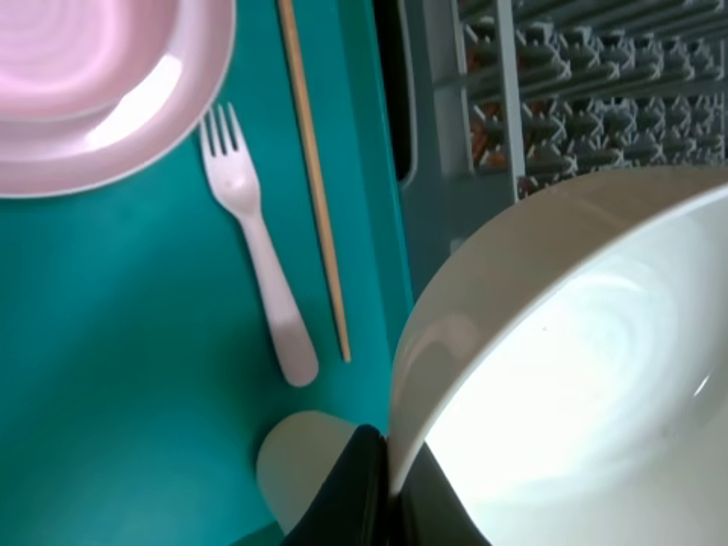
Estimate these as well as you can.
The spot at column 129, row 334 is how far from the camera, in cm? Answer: The camera is 24.3 centimetres from the spot at column 129, row 334.
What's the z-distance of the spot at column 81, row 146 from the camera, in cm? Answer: 22.0 centimetres.
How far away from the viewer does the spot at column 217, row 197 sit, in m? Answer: 0.255 metres from the camera.
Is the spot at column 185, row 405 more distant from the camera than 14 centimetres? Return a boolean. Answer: true
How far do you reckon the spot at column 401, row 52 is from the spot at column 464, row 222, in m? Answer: Looks like 0.105 metres.
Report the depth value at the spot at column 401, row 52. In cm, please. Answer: It's 28.1 centimetres away.
